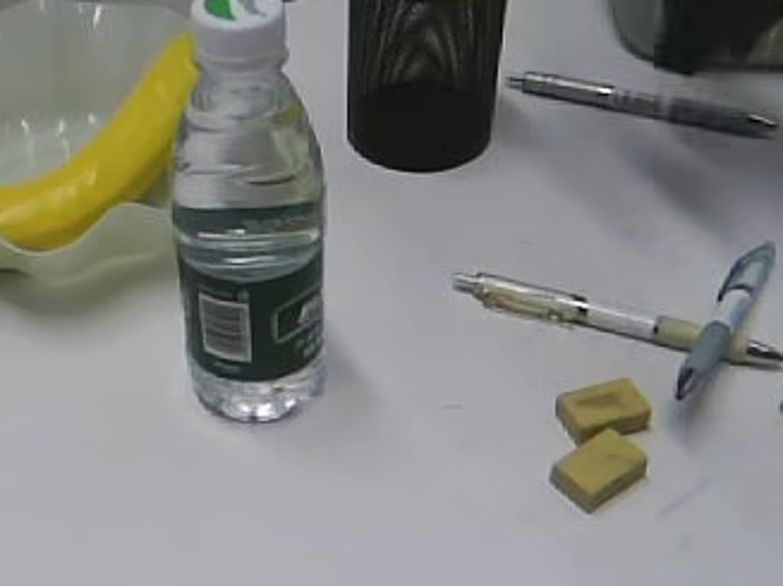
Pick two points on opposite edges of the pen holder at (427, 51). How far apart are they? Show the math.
Actual size ≈ 7.6 cm
Edges: (348, 45), (501, 45)
Size in the image = 501 − 348 = 153 px
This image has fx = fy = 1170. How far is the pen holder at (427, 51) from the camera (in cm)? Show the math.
Distance = focal length × actual size / size in the image = 1170 × 7.6 / 153 = 58.1 cm
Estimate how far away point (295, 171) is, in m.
0.416
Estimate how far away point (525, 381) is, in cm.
50.4
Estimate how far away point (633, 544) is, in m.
0.442
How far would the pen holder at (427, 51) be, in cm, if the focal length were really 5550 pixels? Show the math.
Distance = focal length × actual size / size in the image = 5550 × 7.6 / 153 = 275.7 cm
